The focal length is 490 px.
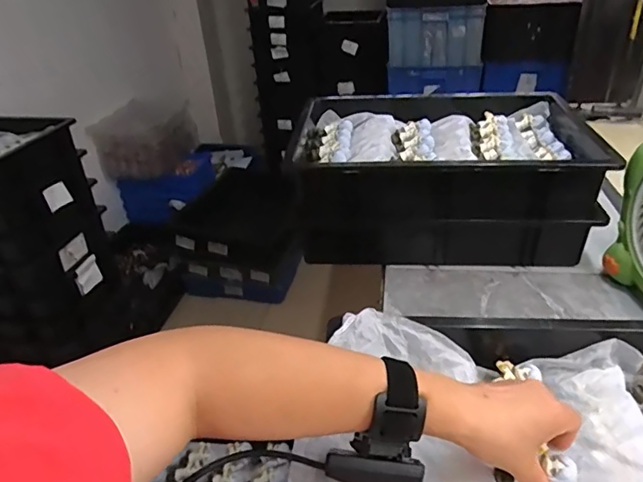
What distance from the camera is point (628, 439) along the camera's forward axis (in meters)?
0.402

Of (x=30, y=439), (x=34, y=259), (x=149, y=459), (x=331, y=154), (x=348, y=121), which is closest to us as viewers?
(x=30, y=439)

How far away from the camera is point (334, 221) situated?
0.682m

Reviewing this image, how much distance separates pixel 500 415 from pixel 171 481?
65.9 cm

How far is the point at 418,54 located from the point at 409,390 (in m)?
2.041

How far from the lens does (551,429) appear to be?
346 mm

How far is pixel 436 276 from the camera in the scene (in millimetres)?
703

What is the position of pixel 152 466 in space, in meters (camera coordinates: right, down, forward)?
(-0.095, 0.127, 0.282)

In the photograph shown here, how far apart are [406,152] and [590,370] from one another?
426 millimetres

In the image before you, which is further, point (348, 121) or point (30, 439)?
point (348, 121)

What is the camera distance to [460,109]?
859mm

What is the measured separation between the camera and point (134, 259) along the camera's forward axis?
8.584 ft

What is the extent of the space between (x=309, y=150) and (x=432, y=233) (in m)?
0.284

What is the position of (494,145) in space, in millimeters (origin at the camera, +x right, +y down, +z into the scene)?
(267, -148, 749)

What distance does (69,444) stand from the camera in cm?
22.2

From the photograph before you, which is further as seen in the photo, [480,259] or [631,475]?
[480,259]

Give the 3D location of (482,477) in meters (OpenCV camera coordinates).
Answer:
(0.126, 0.184, 0.379)

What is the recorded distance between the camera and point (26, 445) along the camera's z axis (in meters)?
0.207

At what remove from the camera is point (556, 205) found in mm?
627

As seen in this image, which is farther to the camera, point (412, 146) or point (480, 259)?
point (412, 146)

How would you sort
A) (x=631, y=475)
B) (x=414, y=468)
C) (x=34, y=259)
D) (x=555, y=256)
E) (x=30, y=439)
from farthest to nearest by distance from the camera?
(x=34, y=259)
(x=555, y=256)
(x=631, y=475)
(x=414, y=468)
(x=30, y=439)

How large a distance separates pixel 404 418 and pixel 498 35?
1.987 meters

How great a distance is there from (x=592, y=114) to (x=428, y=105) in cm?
53.4
